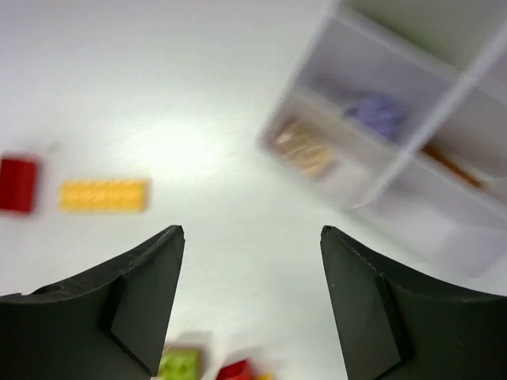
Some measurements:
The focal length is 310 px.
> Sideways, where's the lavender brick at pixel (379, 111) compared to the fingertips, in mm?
right by 105 mm
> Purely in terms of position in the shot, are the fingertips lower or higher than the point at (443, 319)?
higher
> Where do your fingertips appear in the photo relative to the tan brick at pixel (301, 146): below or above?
below
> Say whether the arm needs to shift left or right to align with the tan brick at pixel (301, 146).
right
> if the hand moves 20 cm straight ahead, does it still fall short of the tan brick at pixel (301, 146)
no
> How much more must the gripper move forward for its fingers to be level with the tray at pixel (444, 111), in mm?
roughly 79 mm
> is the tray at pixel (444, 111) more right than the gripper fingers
yes
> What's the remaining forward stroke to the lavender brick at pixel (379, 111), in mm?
roughly 135 mm
